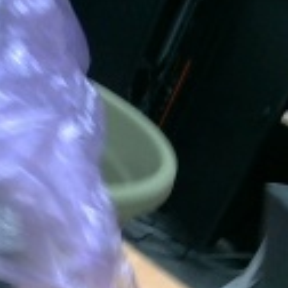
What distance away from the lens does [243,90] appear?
1888 mm

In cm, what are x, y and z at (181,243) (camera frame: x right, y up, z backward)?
(15.8, -43.1, -214.9)

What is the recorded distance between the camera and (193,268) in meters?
1.986

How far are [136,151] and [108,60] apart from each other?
137.9cm

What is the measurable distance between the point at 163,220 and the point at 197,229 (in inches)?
14.87

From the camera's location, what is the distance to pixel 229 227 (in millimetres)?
2069

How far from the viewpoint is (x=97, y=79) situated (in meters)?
1.689

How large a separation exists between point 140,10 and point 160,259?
943 millimetres

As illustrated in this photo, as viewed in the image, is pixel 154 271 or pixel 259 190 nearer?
pixel 154 271

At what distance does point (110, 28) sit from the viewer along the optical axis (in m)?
1.655

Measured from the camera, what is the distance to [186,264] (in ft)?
6.566

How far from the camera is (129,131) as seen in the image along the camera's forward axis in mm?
330

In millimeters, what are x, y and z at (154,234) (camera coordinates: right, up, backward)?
(39, -388, -2120)

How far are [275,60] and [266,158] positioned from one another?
347 mm

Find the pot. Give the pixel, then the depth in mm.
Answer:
[138,154], 324 mm

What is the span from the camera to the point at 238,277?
201.7 cm
